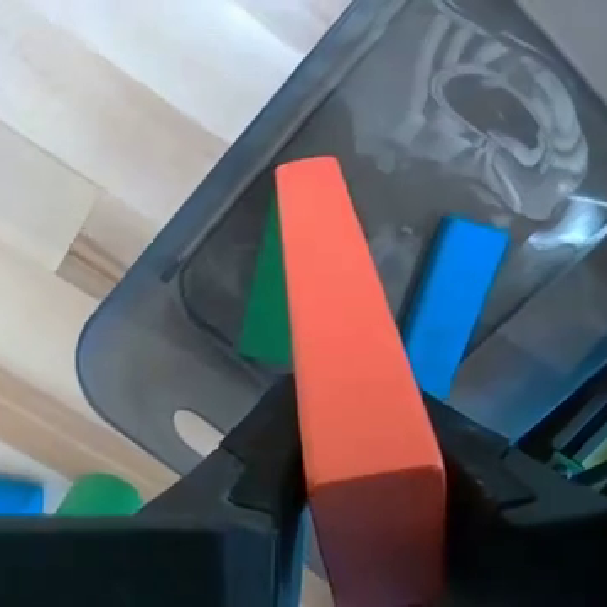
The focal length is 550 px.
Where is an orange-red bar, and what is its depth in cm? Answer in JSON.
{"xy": [343, 321], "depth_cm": 9.3}
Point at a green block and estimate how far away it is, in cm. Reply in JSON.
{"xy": [258, 312], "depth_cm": 21.7}
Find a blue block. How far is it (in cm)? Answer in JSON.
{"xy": [456, 294], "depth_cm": 21.5}
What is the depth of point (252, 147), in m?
0.216
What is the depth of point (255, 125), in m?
0.214
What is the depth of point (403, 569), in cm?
7.4
